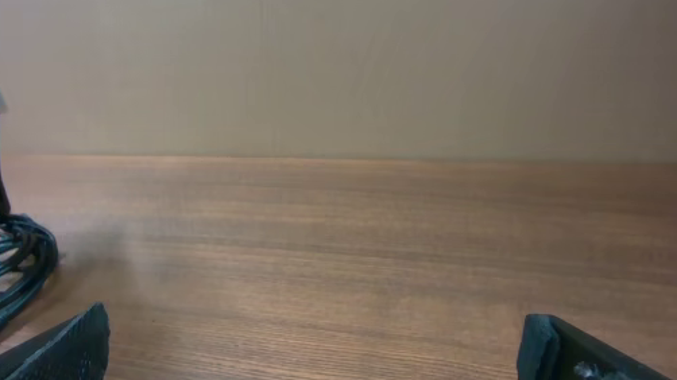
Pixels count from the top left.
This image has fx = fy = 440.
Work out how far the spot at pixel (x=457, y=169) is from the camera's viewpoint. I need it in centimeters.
59.1 centimeters
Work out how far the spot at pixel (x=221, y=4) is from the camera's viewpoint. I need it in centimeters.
56.7 centimeters
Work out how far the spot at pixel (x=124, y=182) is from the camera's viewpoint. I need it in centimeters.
60.7 centimeters
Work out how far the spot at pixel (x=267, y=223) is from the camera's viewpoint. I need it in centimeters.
49.1 centimeters
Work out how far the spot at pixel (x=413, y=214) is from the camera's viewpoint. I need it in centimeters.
49.1 centimeters
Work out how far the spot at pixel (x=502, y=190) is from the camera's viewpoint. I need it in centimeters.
53.1 centimeters
